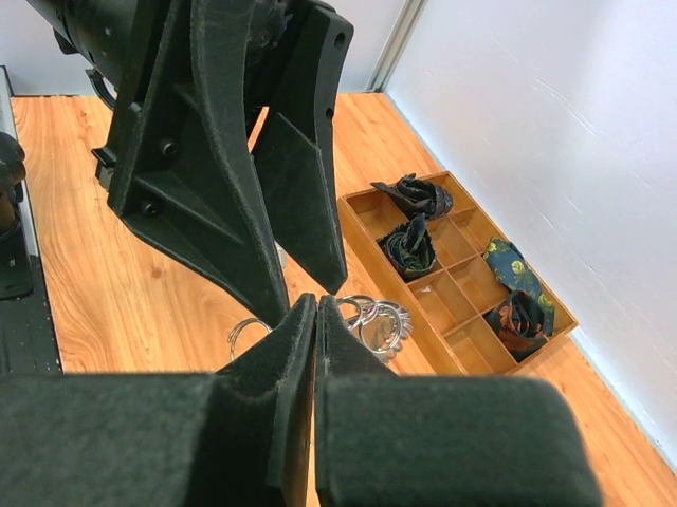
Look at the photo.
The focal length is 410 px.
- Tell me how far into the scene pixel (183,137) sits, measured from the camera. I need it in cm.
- 15.4cm.
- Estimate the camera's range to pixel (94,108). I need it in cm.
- 63.9cm.
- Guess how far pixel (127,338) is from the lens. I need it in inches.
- 18.0in.
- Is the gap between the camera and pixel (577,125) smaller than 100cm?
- Yes.
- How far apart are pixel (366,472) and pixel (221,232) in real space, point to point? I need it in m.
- 0.138m.
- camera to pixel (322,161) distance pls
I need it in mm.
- 184mm.
